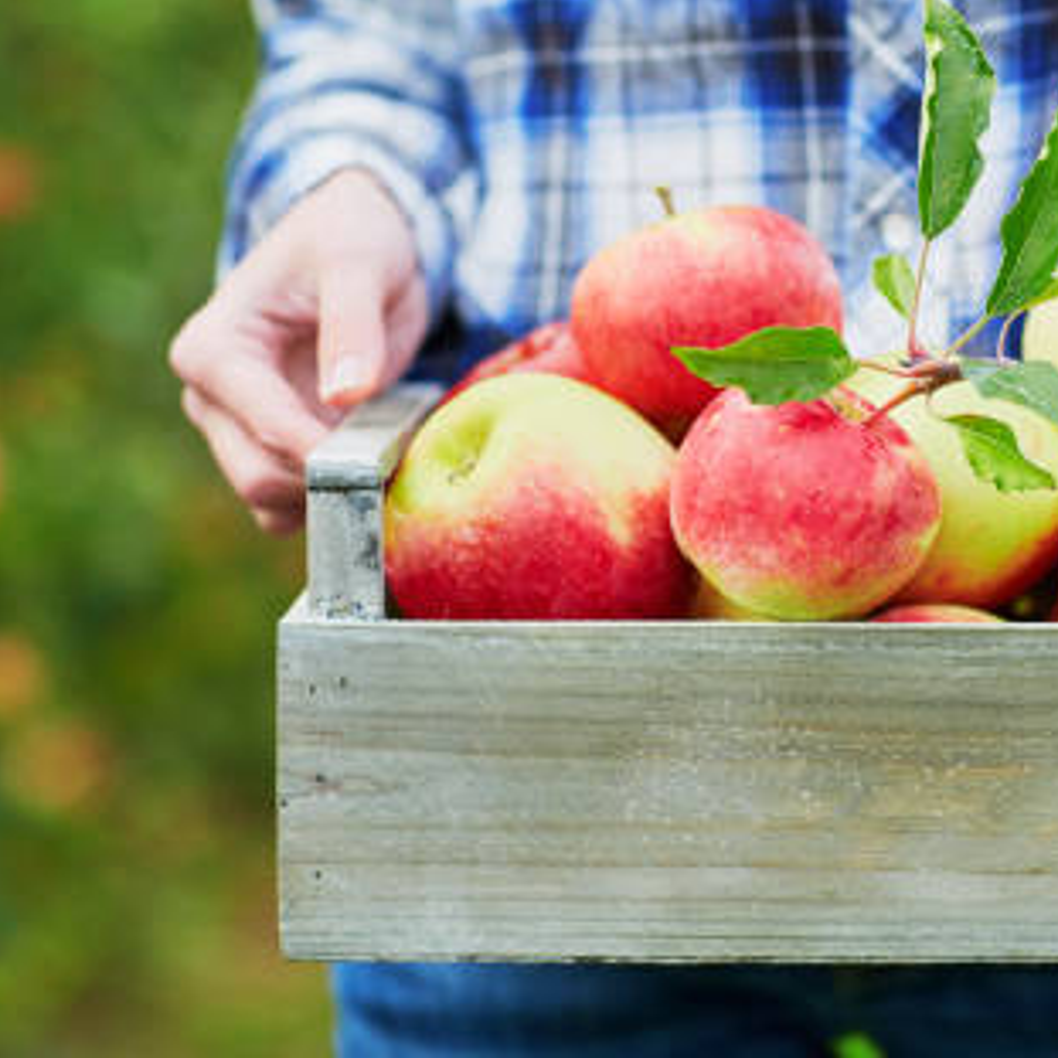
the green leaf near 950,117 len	6.6 centimeters.
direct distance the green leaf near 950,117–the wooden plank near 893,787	19.6 centimeters.
